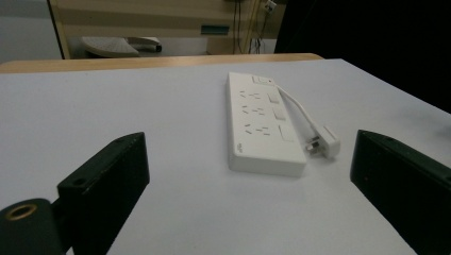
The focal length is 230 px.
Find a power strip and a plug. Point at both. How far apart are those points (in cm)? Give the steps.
Power strip: at (265, 148), depth ~ 26.6 cm
Plug: at (323, 145), depth ~ 29.9 cm
Gap in the image plane ~ 8.2 cm
Depth gap = 29.9 - 26.6 = 3.3 cm
Distance = sqrt(gap in the image plane**2 + depth gap**2) = sqrt(8.2**2 + 3.3**2) = 8.8 cm
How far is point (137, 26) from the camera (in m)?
1.386
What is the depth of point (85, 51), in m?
1.795
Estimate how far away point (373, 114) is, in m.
0.440
